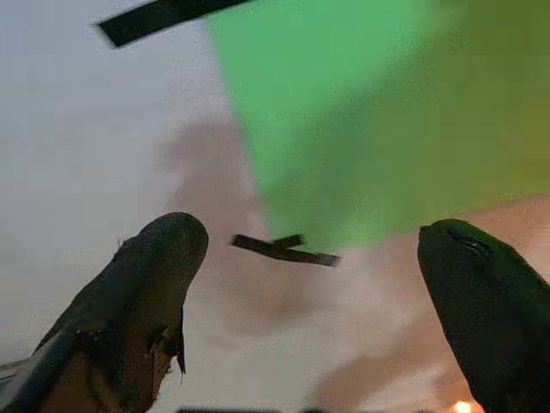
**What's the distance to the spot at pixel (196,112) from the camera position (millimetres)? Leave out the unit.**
252

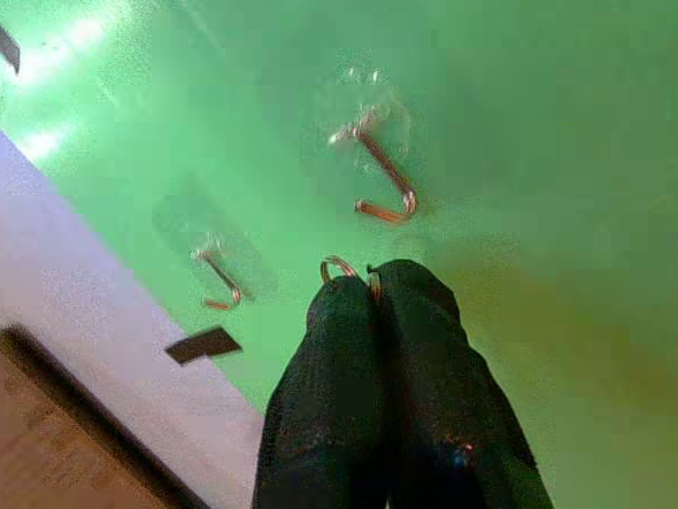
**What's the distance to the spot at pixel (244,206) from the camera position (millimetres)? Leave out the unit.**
145

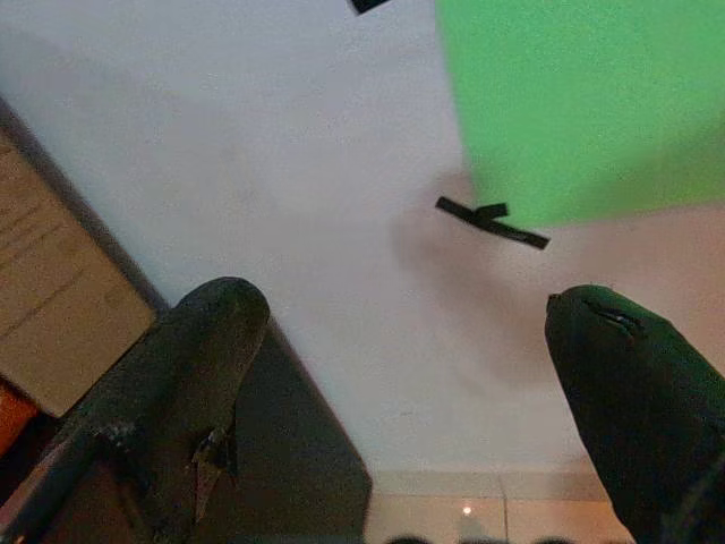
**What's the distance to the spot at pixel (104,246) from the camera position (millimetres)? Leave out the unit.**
628

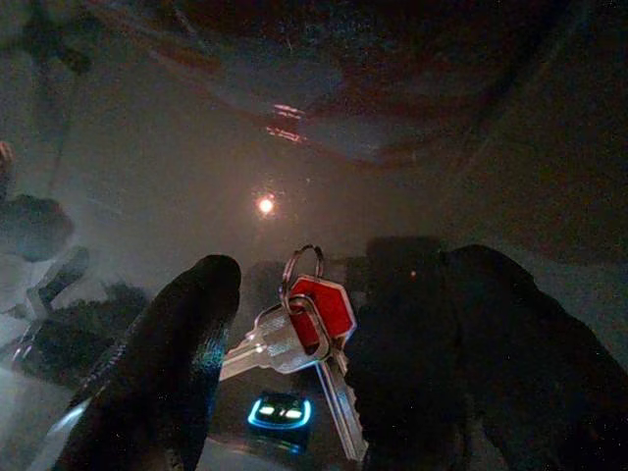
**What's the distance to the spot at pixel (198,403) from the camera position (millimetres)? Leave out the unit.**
71

